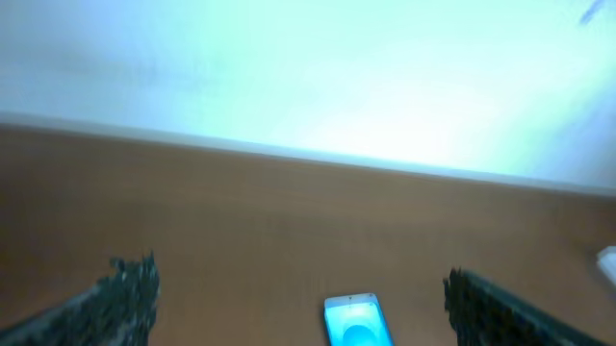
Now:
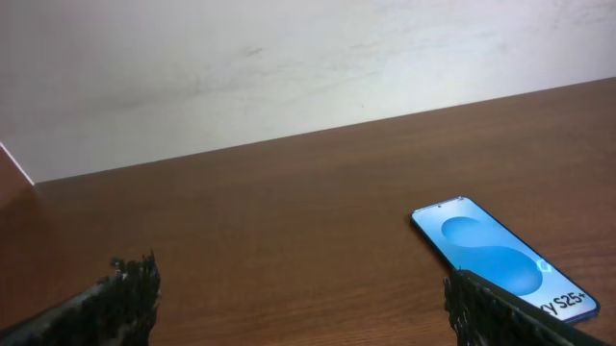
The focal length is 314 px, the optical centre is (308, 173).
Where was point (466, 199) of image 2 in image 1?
[374, 306]
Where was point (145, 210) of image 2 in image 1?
[61, 205]
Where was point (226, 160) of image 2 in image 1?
[167, 159]
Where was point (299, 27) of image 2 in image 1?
[285, 53]
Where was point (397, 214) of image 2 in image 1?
[312, 295]
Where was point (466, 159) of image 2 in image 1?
[392, 246]
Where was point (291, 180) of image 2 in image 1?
[228, 216]
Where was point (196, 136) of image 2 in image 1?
[140, 118]
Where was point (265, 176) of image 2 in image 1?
[203, 200]
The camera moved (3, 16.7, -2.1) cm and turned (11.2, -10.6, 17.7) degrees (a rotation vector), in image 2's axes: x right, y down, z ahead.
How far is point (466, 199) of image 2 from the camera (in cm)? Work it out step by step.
In image 1: (374, 306)
Lens distortion: small
Corrected for the turn = (374, 306) rotated by (-11.2, 10.6, -17.7) degrees = (505, 356)
Shift in y = 356 - 199 = 157 px
Pixels from centre = 356 - 173 = 183 px
Depth = (focal length * move down - pixels from centre * move ahead) / shift = (314 * 16.7 - 183 * (-2.1)) / 157 = (5243.8 - (-384.3)) / 157 = 5628.1 / 157 = 35.8 cm
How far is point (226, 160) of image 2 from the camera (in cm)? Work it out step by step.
In image 1: (167, 159)
Lens distortion: small
Corrected for the turn = (167, 159) rotated by (-11.2, 10.6, -17.7) degrees = (241, 252)
Shift in y = 252 - 160 = 92 px
Pixels from centre = 252 - 173 = 79 px
Depth = (focal length * move down - pixels from centre * move ahead) / shift = (314 * 16.7 - 79 * (-2.1)) / 92 = (5243.8 - (-165.9)) / 92 = 5409.7 / 92 = 58.8 cm
